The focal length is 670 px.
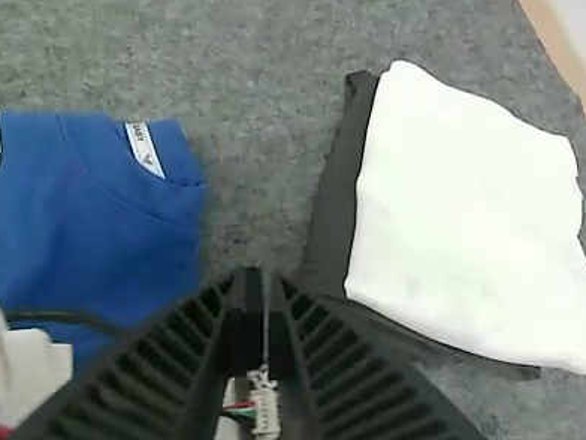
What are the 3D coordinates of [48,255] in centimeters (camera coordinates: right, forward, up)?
(-11.3, 31.6, -1.6)

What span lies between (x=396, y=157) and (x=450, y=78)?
129 mm

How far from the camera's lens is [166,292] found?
0.334 m

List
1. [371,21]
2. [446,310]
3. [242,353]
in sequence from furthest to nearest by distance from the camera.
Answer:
[371,21], [446,310], [242,353]

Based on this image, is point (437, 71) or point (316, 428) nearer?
point (316, 428)

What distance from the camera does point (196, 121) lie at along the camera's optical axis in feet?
1.310

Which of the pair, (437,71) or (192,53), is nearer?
(192,53)

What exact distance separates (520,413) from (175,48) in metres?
0.299

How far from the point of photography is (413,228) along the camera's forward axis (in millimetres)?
375

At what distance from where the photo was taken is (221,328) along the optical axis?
11.9cm

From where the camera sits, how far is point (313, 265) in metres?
0.364

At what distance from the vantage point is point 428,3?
0.516 m

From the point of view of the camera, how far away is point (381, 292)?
347mm

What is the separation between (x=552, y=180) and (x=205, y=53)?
0.764ft

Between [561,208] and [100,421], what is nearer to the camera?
[100,421]

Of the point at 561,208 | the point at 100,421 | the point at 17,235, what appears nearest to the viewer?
the point at 100,421

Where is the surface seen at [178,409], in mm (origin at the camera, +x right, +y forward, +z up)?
(-16, 97, -26)

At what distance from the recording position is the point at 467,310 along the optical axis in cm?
35.5

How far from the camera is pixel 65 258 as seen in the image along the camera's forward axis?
0.317 m

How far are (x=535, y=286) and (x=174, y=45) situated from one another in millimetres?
259

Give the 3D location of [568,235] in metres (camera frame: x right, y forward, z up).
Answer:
(0.166, 0.403, -0.009)

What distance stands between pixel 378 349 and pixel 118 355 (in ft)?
0.131

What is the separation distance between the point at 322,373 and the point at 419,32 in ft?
1.438
